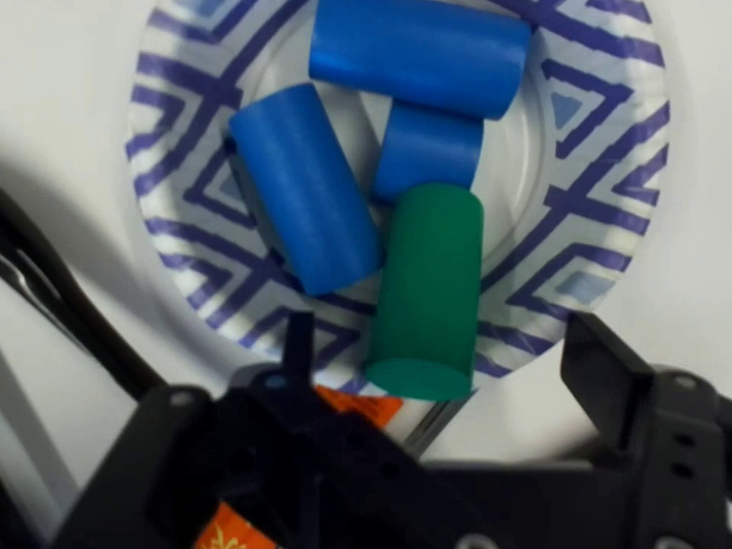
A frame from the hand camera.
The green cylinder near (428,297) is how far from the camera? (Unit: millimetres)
Its depth is about 155 mm.
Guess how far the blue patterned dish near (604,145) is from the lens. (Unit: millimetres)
Approximately 169 mm.
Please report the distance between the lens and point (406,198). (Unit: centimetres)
That's 17.0 cm.
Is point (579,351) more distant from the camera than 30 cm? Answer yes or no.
No.
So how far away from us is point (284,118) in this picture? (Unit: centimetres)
I'd say 16.0 cm.
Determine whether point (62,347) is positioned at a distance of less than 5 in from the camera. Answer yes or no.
No.
